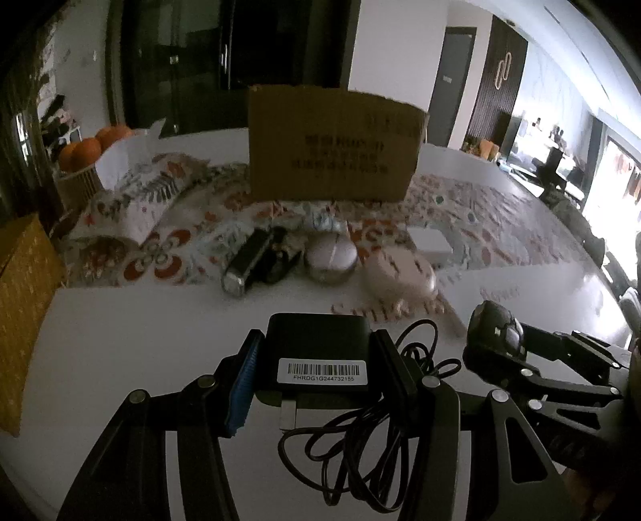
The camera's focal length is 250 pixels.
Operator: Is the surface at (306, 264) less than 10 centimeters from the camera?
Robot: no
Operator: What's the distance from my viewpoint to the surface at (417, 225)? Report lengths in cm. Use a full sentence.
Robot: Relative to the camera, the surface at (417, 225) sits at a depth of 32.7 centimeters.
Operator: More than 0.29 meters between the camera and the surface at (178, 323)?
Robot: no
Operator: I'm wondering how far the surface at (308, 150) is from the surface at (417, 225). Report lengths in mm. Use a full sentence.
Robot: The straight-line distance between the surface at (417, 225) and the surface at (308, 150) is 180 millimeters.
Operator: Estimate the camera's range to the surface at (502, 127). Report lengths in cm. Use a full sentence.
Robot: From where the picture was taken, the surface at (502, 127) is about 200.9 centimeters away.
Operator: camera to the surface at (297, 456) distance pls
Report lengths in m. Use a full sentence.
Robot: The camera sees the surface at (297, 456) at a depth of 0.131 meters.
